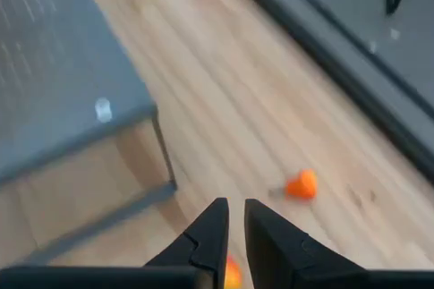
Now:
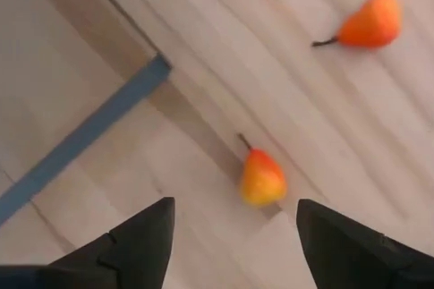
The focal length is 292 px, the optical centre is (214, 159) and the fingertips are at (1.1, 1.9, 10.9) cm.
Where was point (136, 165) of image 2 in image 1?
[137, 252]
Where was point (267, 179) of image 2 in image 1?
[229, 272]
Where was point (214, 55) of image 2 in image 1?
[206, 187]
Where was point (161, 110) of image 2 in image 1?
[165, 216]
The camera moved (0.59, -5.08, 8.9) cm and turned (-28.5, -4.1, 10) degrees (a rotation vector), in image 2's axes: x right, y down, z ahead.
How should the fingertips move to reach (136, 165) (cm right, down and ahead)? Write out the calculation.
In image 1: (137, 252)
Lens distortion: small
With the camera's turn undone = (137, 252) rotated by (28.5, 4.1, -10) degrees = (166, 113)
Disparity in y = 113 − 165 = -52 px
Pixels from centre = 113 − 159 = -46 px
Depth = (focal length × move down − pixels from centre × move ahead) ÷ disparity = (292 × (-5.08) − (-46) × 8.9) ÷ (-52) = (-1483.36 − (-409.4)) ÷ (-52) = -1073.96 ÷ (-52) = 20.7 cm
Right of the camera = (x − centre x) × depth ÷ focal length = (136 − 214) × 20.7 ÷ 292 = -5.5 cm
Down from the camera = (y − centre y) × depth ÷ focal length = (165 − 159) × 20.7 ÷ 292 = 0.4 cm
Offset = (right, down, depth) − fingertips = (-5.5, 0.4, 20.7) − (1.1, 1.9, 10.9) = (-6.6, -1.5, 9.8) cm
Is that point where the fingertips would close? no
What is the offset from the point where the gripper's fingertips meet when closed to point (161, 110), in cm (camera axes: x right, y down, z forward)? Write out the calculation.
In image 1: (165, 216)
Lens distortion: small
With the camera's turn undone = (165, 216) rotated by (28.5, 4.1, -10) degrees = (183, 74)
Disparity in y = 74 − 110 = -36 px
Pixels from centre = 74 − 159 = -85 px
Depth = (focal length × move down − pixels from centre × move ahead) ÷ disparity = (292 × (-5.08) − (-85) × 8.9) ÷ (-36) = (-1483.36 − (-756.5)) ÷ (-36) = -726.86 ÷ (-36) = 20.2 cm
Right of the camera = (x − centre x) × depth ÷ focal length = (161 − 214) × 20.2 ÷ 292 = -3.7 cm
Down from the camera = (y − centre y) × depth ÷ focal length = (110 − 159) × 20.2 ÷ 292 = -3.4 cm
Offset = (right, down, depth) − fingertips = (-3.7, -3.4, 20.2) − (1.1, 1.9, 10.9) = (-4.8, -5.3, 9.3) cm
Is that point where the fingertips would close? no
